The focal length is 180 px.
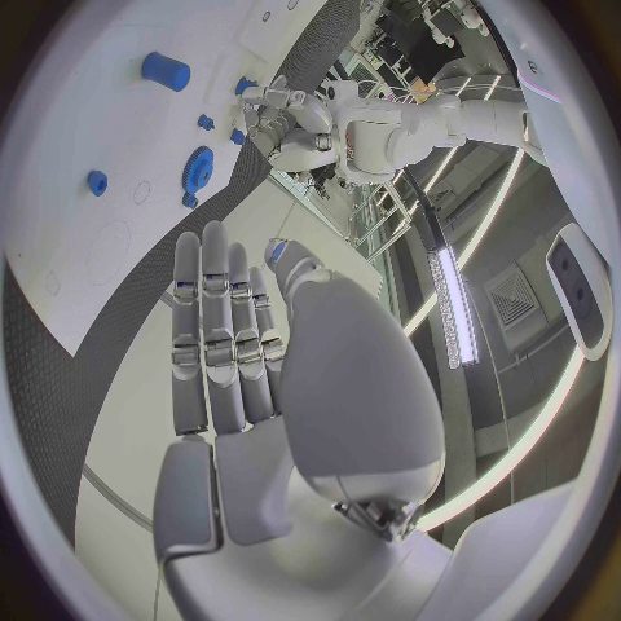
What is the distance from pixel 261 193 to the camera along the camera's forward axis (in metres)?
1.22

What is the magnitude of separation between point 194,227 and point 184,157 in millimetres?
181

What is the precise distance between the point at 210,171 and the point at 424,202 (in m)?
0.79

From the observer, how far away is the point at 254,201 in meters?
1.22

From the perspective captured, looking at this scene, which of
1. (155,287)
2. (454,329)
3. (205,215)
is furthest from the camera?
(454,329)

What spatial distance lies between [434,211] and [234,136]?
0.76 metres

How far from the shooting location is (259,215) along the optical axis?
125.3 cm

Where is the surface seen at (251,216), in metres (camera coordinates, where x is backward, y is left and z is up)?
(-1.229, 0.408, 0.572)

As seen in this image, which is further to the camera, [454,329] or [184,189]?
[454,329]

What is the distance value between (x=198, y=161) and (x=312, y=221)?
3.920 feet

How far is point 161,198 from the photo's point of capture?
0.535 ft

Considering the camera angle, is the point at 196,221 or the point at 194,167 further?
the point at 196,221

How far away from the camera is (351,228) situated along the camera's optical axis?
3.37m

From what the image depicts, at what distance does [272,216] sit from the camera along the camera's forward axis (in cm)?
128.9

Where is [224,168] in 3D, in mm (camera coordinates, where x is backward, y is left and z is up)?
(-294, 166, 234)

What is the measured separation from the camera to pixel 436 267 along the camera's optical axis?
563mm

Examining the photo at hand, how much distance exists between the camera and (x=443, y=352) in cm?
186.4

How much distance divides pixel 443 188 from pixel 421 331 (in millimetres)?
2906

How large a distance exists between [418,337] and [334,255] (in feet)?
5.35

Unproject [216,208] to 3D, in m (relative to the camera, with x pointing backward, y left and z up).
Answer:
(-0.388, 0.227, 0.209)

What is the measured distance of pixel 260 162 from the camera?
49.2 cm

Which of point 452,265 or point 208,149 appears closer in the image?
point 208,149

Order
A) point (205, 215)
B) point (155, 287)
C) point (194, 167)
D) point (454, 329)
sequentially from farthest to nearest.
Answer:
point (454, 329) > point (205, 215) > point (155, 287) > point (194, 167)
